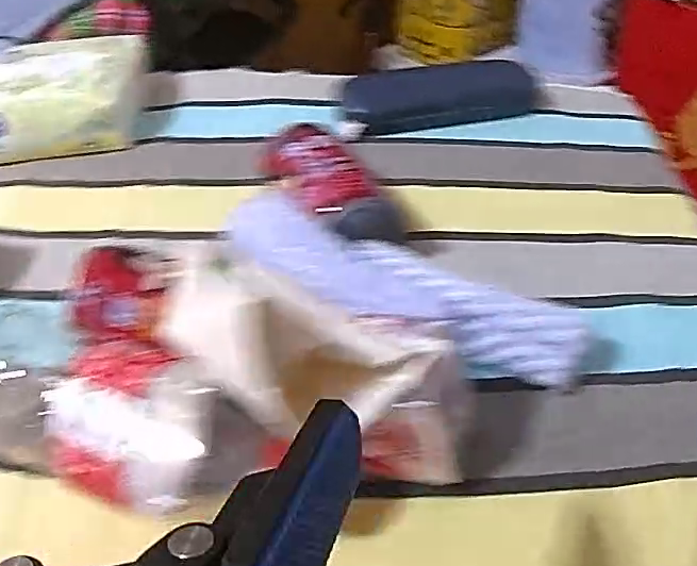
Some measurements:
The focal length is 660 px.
Q: Next, the distance between point 558,80 and point 350,305. Use mm.
A: 876 mm.
Q: what is distance of point 250,421 to the camera
Use mm.
A: 213 mm.
Q: What's the depth to point 582,190? Use mm.
A: 376 mm.
